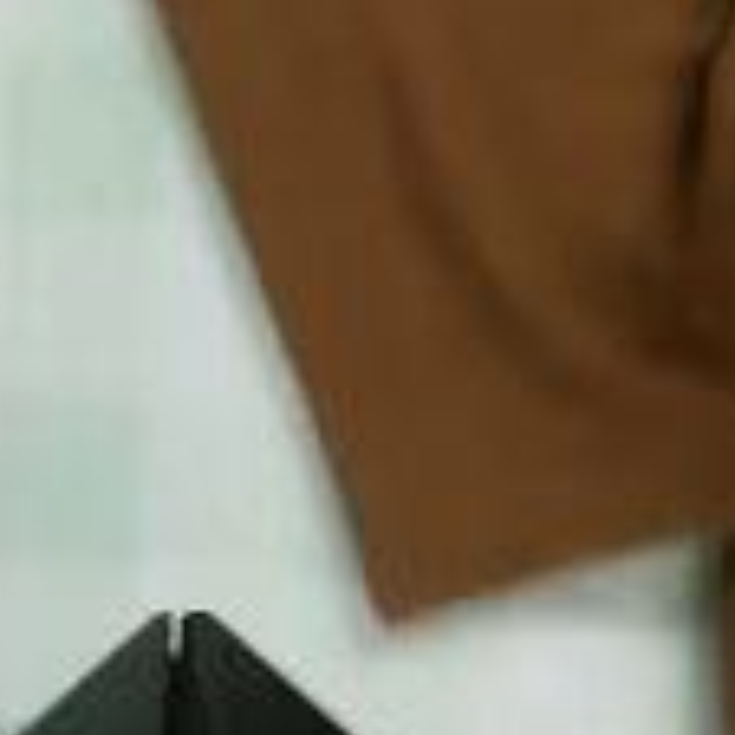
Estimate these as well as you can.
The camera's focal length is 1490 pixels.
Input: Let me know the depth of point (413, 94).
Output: 35.3 centimeters
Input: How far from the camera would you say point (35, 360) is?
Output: 37.2 centimeters
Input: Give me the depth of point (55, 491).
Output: 37.3 centimeters
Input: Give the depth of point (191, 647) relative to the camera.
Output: 18.1 centimeters
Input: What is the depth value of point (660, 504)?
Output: 34.8 centimeters
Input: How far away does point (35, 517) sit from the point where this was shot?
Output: 37.4 centimeters
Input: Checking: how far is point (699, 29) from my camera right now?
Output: 34.3 centimeters
